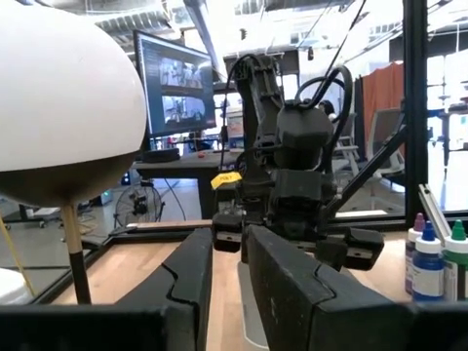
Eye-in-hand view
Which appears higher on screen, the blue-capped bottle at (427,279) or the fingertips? the fingertips
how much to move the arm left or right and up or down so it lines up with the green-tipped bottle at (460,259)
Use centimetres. 32.4 right, 17.7 down
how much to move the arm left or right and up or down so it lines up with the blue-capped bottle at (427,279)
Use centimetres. 28.5 right, 20.3 down
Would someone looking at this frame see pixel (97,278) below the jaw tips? yes
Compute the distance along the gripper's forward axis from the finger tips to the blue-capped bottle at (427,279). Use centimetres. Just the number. 23.9
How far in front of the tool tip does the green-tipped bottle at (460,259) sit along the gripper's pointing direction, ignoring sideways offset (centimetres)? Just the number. 24.3
